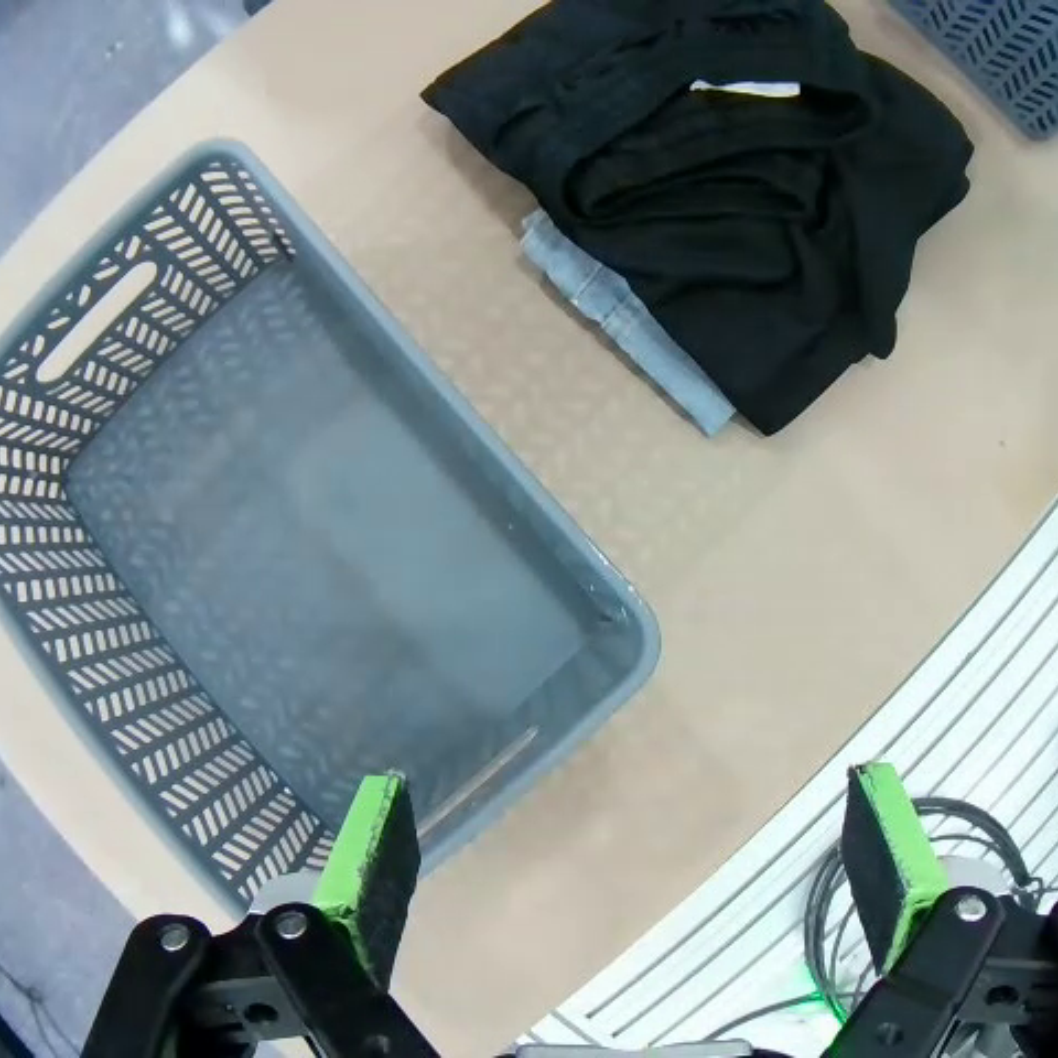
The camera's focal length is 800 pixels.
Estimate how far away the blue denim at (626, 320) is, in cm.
43.7
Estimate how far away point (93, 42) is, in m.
1.242
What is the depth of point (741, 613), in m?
0.434
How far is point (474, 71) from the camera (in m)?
0.381
